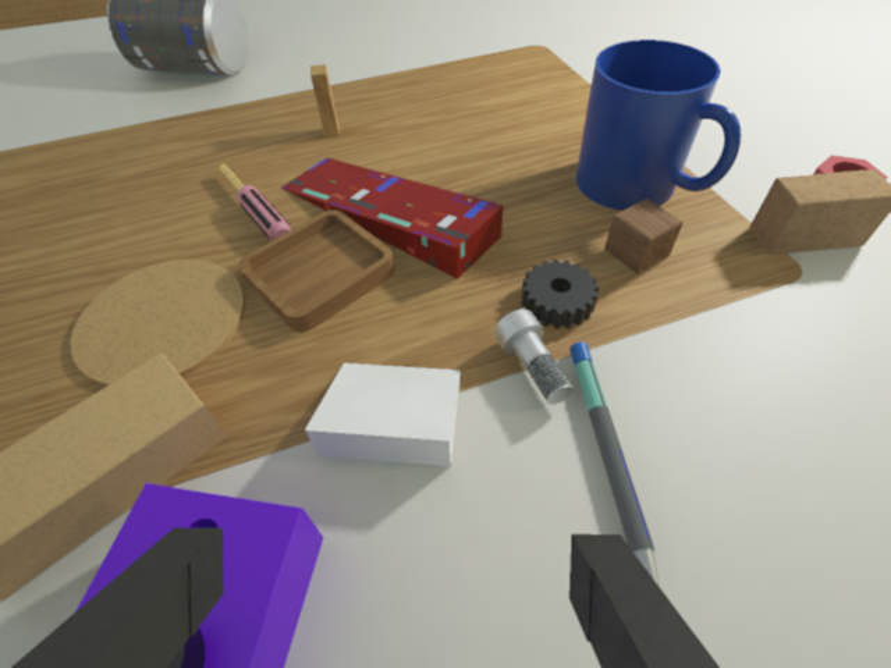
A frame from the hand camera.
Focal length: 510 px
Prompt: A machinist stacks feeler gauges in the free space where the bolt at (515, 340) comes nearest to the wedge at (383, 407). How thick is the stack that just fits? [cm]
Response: 3cm

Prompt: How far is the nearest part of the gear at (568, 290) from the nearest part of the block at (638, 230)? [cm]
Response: 3cm

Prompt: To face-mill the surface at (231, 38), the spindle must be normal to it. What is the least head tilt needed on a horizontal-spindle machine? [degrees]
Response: 0 degrees

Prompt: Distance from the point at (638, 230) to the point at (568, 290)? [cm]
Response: 6cm

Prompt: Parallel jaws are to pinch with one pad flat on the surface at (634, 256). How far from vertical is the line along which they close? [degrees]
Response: 90 degrees

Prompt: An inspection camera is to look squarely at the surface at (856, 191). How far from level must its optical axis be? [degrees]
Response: 89 degrees

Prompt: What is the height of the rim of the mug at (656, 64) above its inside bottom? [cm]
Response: 8cm

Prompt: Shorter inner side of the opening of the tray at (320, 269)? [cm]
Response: 6cm

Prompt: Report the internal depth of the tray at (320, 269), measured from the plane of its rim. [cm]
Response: 1cm

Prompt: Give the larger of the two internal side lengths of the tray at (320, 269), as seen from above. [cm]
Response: 7cm

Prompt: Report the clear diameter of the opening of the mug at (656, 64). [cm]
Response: 7cm

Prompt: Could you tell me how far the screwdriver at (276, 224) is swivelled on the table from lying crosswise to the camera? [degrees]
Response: 53 degrees

